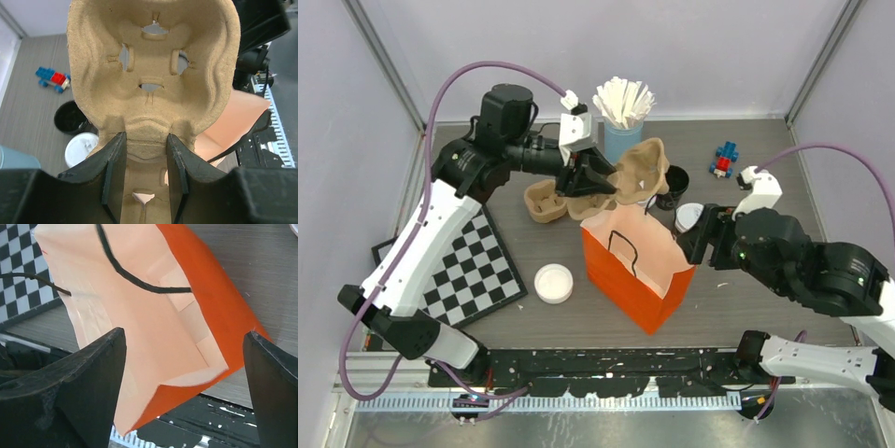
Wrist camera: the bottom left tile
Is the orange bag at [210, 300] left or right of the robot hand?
Right, that's it.
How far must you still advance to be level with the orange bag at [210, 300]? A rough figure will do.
About 66 mm along the axis.
